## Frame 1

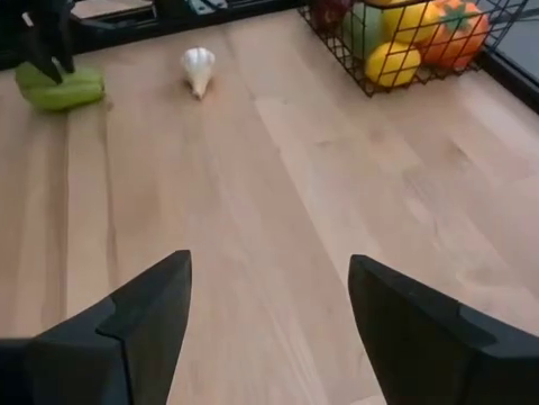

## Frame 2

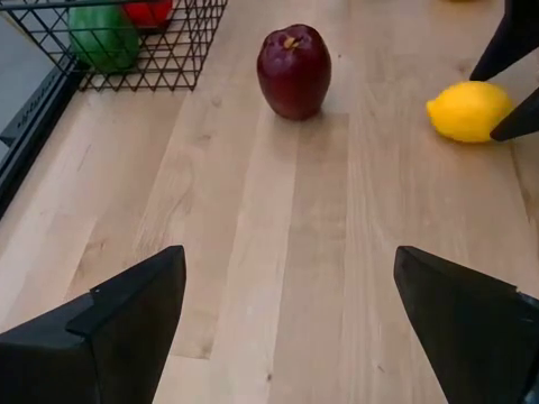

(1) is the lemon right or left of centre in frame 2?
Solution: right
